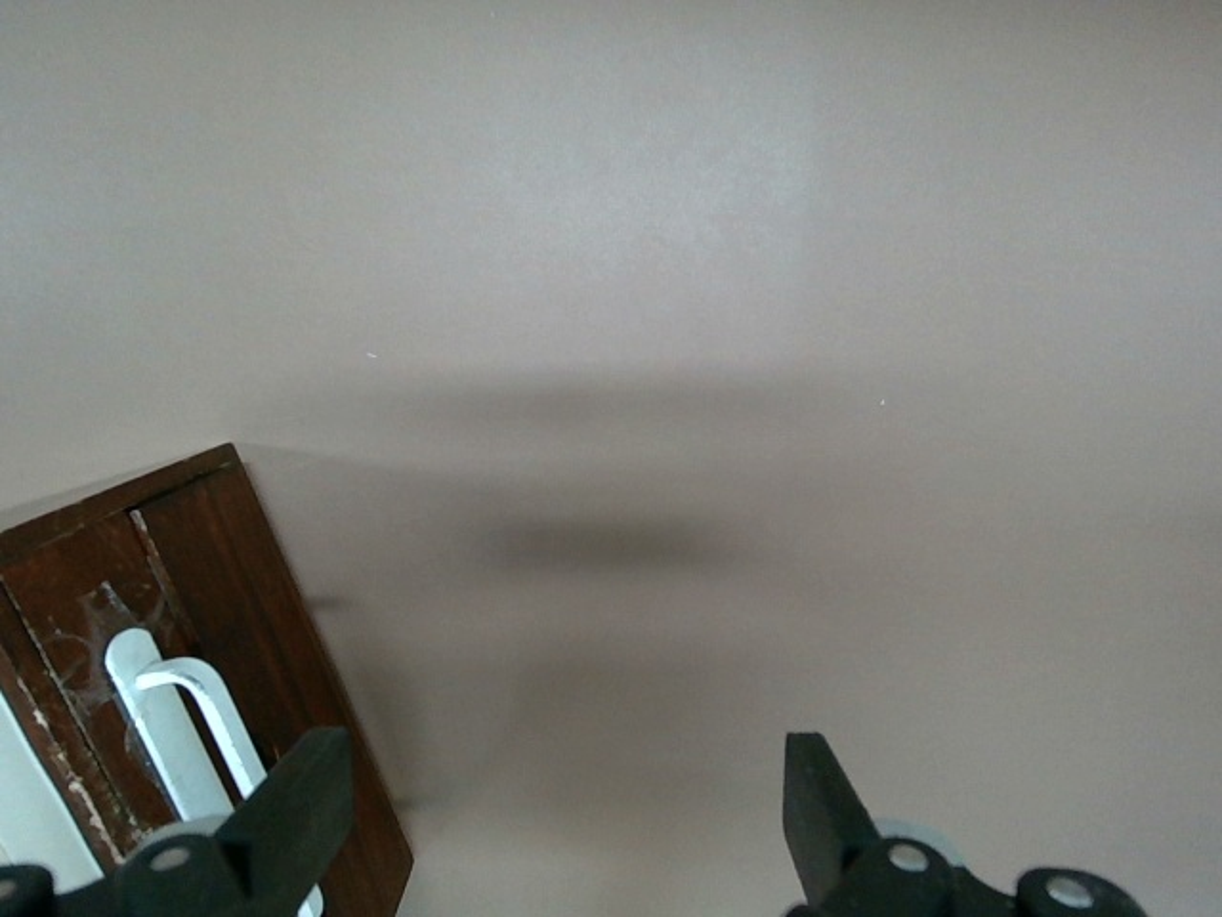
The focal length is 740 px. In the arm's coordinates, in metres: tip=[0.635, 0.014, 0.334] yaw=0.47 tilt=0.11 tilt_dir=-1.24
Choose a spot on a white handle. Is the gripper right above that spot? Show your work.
White handle: pixel (138, 669)
Going straight down, the gripper lands at: (602, 412)
Gap right in the image ≈ -0.222 m
Gap up in the image ≈ -0.092 m
Image right, in the arm's axes = (cos(yaw), sin(yaw)) = (cos(0.47), sin(0.47)) = (0.892, 0.453)
Image up, in the arm's axes = (-sin(yaw), cos(yaw)) = (-0.453, 0.892)
Move = gap right * image right + gap up * image up = -0.222 * (0.892, 0.453) + (-0.092) * (-0.453, 0.892) = (-0.156, -0.183) m
Goal = tip + move = (0.635, 0.014) + (-0.156, -0.183) = (0.479, -0.169) m
Length of the move = sqrt((-0.156)^2 + (-0.183)^2) = 0.240 m
Lined up (within 0.02 m)? 0.240 >= 0.02, so no
